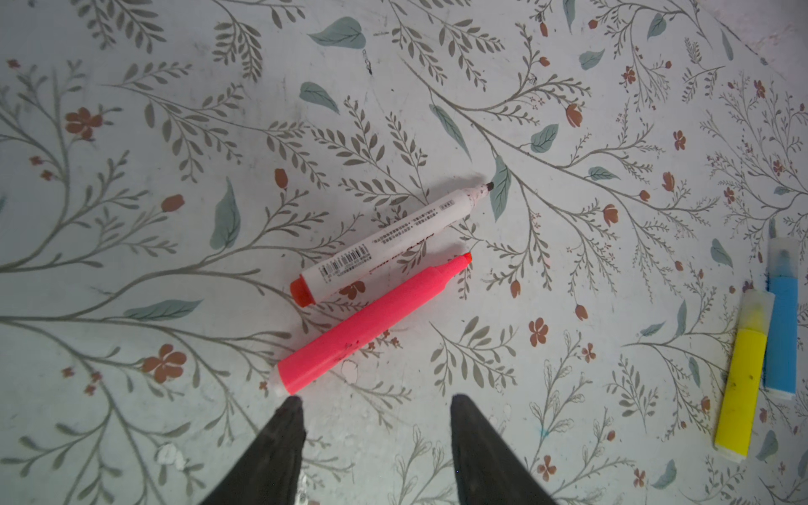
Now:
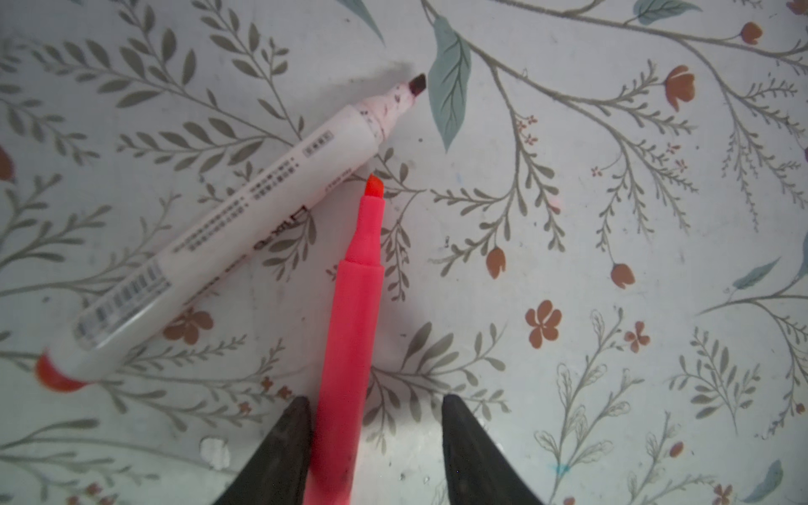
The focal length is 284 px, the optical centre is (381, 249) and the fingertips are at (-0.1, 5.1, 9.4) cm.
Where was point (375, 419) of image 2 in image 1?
[441, 371]
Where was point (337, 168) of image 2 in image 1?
[451, 219]
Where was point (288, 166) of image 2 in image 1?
[432, 212]
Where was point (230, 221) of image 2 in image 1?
[403, 232]
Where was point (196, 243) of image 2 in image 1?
[386, 240]
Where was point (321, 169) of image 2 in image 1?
[445, 218]
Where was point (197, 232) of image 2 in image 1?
[386, 234]
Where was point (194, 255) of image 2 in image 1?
[384, 246]
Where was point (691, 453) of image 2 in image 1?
[619, 440]
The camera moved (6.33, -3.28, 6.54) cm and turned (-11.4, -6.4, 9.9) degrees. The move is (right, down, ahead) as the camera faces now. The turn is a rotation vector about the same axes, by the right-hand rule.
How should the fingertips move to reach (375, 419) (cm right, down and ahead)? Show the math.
In image 1: (441, 371)
Lens distortion: small
Corrected for the turn = (441, 371) rotated by (11.4, 6.4, -9.9) degrees = (485, 297)
Disparity in y = 297 − 419 = -122 px
Pixels from centre = 297 − 249 = 48 px
Depth = (focal length × move down − pixels from centre × move ahead) ÷ disparity = (284 × (-3.28) − 48 × 6.54) ÷ (-122) = (-931.52 − 313.92) ÷ (-122) = -1245.44 ÷ (-122) = 10.2 cm
Right of the camera ≈ -0.2 cm
Down from the camera ≈ 5.7 cm
Offset = (right, down, depth) − fingertips = (-0.2, 5.7, 10.2) − (-0.1, 5.1, 9.4) = (-0.1, 0.6, 0.8) cm
If I closed now, would that point be between the fingertips? yes
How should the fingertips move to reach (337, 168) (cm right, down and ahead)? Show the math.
In image 1: (451, 219)
Lens distortion: small
Corrected for the turn = (451, 219) rotated by (11.4, 6.4, -9.9) degrees = (478, 142)
Disparity in x = 478 − 337 = 141 px
Pixels from centre = 478 − 381 = 97 px
Depth = (focal length × move right − pixels from centre × move ahead) ÷ disparity = (284 × 6.33 − 97 × 6.54) ÷ 141 = (1797.72 − 634.38) ÷ 141 = 1163.34 ÷ 141 = 8.3 cm
Right of the camera ≈ -1.3 cm
Down from the camera ≈ -2.2 cm
Offset = (right, down, depth) − fingertips = (-1.3, -2.2, 8.3) − (-0.1, 5.1, 9.4) = (-1.2, -7.3, -1.1) cm
If I closed now, would that point be between the fingertips? no
